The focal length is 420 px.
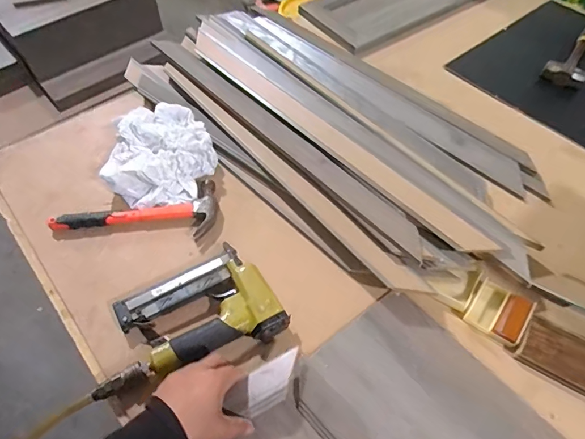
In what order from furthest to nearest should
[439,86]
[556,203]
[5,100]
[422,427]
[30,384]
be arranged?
[5,100] > [30,384] > [439,86] > [556,203] > [422,427]

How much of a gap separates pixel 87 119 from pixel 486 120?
0.711 m

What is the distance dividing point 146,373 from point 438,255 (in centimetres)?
39.8

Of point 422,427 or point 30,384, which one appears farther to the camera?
point 30,384

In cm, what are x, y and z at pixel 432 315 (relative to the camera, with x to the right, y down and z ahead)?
(18.5, 13.0, 56.3)

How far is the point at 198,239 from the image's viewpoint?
61.2cm

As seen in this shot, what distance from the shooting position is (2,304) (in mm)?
1387

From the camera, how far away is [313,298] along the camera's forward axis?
760 millimetres

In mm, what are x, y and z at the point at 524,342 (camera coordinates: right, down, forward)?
(283, 153, 525)

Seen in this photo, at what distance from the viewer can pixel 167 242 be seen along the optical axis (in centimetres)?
60.8

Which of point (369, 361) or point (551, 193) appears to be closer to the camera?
point (369, 361)

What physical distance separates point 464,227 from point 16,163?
0.721 metres

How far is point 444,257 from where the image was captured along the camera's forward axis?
56.0 cm

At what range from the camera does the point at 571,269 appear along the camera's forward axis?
610 millimetres

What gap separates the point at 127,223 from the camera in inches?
24.44

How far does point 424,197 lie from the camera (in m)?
0.610

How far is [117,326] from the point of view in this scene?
0.518 metres

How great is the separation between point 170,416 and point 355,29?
0.832m

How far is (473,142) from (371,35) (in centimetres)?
34.1

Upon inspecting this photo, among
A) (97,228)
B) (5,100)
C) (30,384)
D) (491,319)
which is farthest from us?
(5,100)

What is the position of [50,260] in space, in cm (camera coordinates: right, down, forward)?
(-35.4, 6.0, 58.3)

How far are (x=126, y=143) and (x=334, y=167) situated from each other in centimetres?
32.9

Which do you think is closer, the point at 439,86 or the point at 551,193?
the point at 551,193
